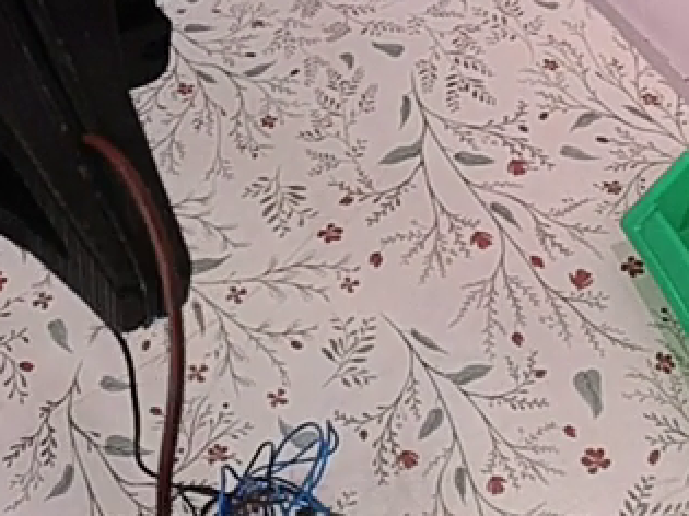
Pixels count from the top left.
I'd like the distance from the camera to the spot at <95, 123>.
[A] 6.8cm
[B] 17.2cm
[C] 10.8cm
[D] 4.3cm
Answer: [C]
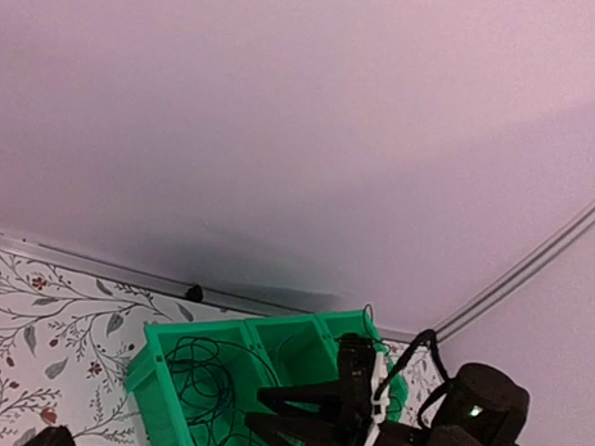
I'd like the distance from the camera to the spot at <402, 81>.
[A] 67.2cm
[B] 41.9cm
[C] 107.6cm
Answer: [B]
